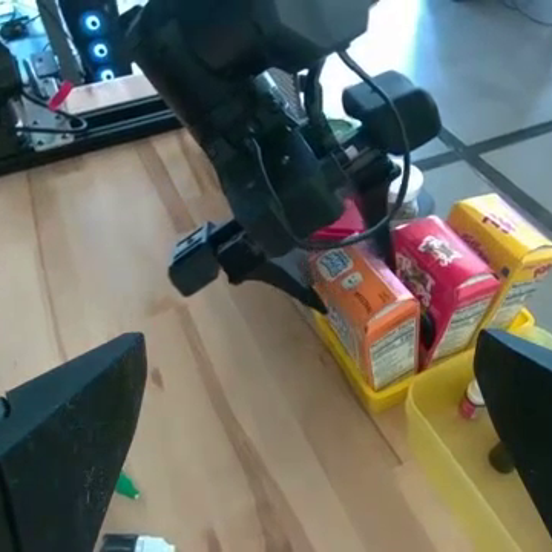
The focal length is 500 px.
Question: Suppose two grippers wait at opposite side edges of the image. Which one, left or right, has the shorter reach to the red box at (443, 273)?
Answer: right

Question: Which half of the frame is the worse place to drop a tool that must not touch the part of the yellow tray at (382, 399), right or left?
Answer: right

